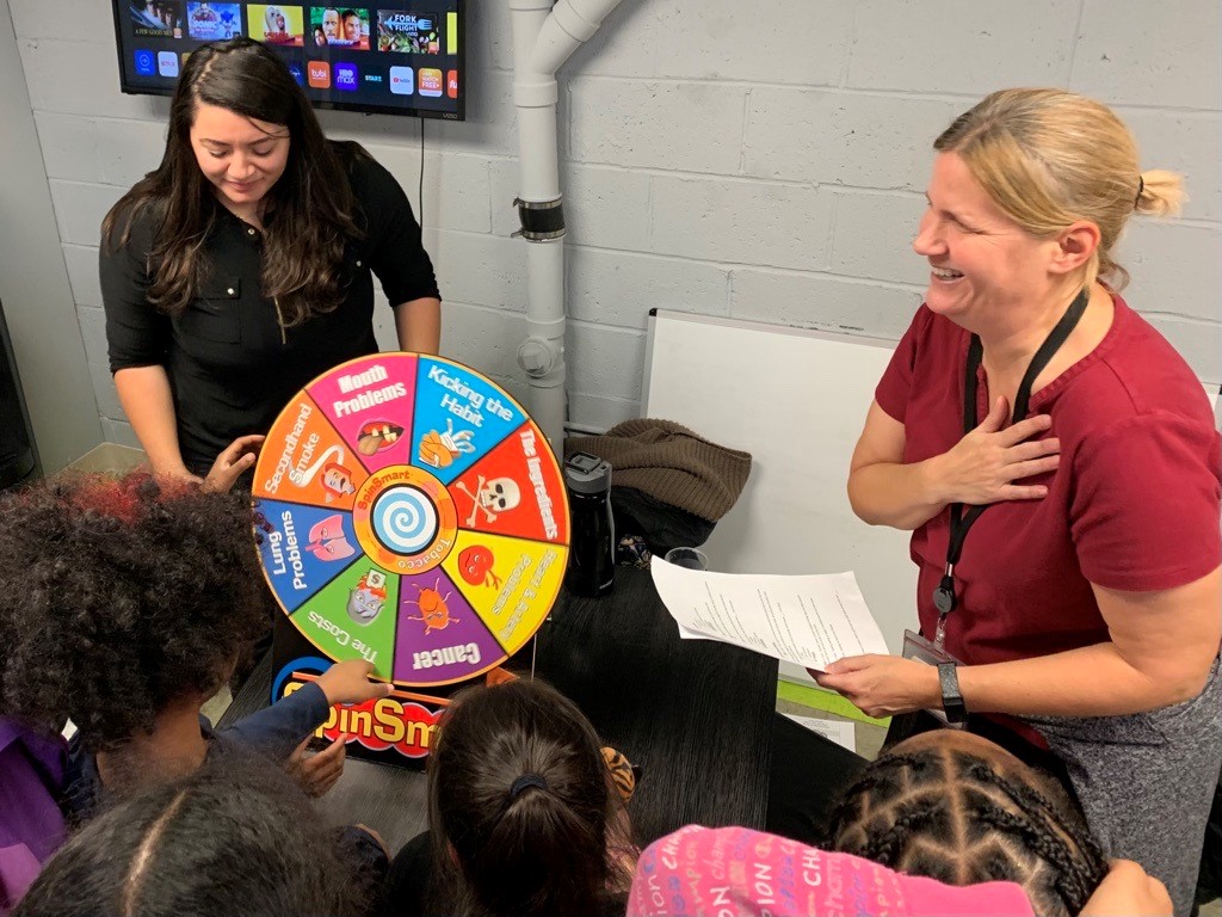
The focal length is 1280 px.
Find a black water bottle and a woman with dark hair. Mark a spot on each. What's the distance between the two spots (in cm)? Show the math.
Black water bottle: at (590, 525), depth ~ 188.5 cm
Woman with dark hair: at (251, 262), depth ~ 195.5 cm
Offset across the image ~ 65.5 cm
Depth offset = 195.5 - 188.5 = 7.0 cm
Distance = sqrt(offset across the image**2 + depth offset**2) = sqrt(65.5**2 + 7.0**2) = 65.9 cm
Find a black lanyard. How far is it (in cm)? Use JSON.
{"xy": [970, 423], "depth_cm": 157.2}
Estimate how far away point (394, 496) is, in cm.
163.6
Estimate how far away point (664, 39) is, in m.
2.270
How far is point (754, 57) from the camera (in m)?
2.237
